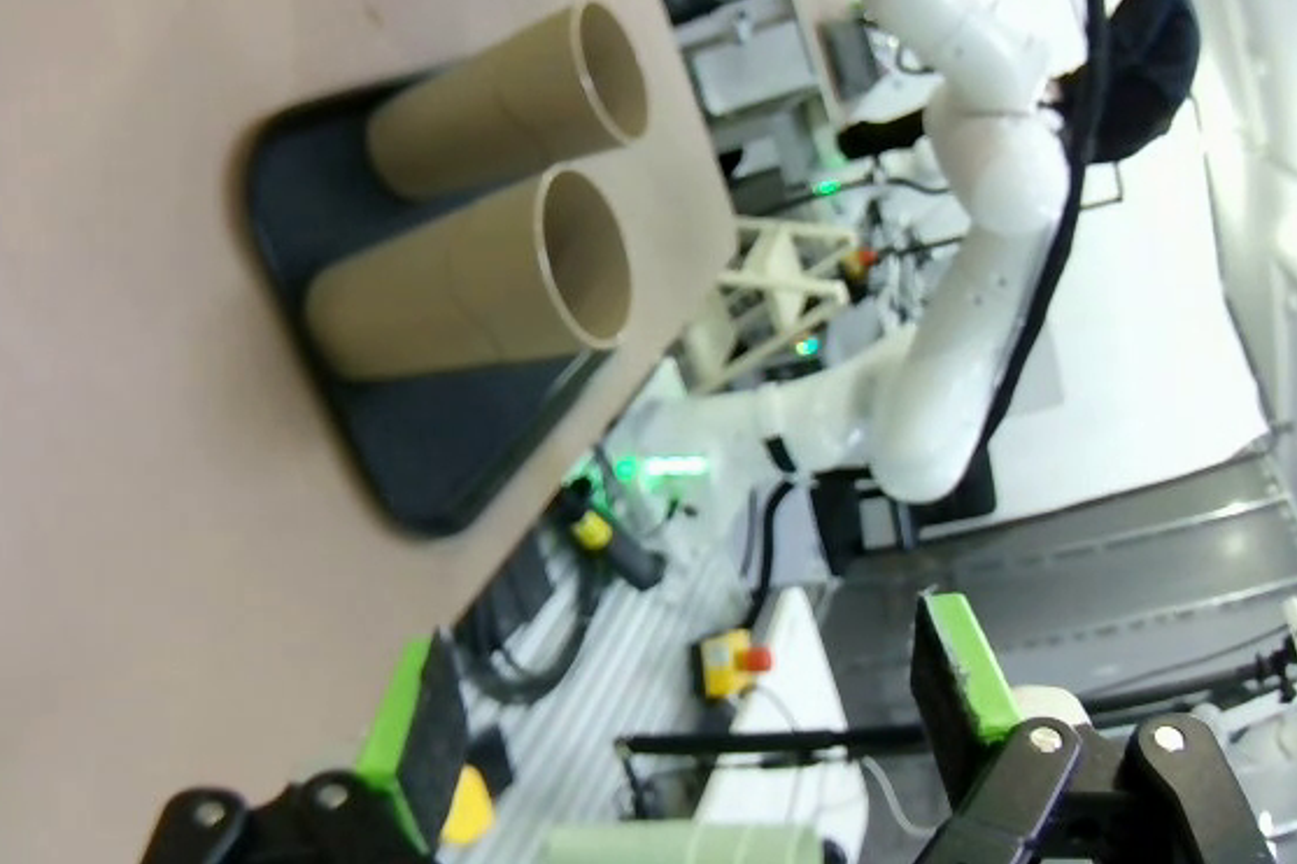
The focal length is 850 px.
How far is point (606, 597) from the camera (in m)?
0.925
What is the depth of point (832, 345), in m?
2.794
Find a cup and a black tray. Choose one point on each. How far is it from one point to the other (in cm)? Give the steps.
Cup: pixel (553, 96), depth: about 42.6 cm
Black tray: pixel (438, 441), depth: about 50.8 cm
Offset across the image: about 20.3 cm
Depth offset = 50.8 - 42.6 = 8.2 cm
Distance = sqrt(offset across the image^2 + depth offset^2) = sqrt(20.3^2 + 8.2^2) = 21.9 cm
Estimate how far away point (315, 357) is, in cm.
42.1
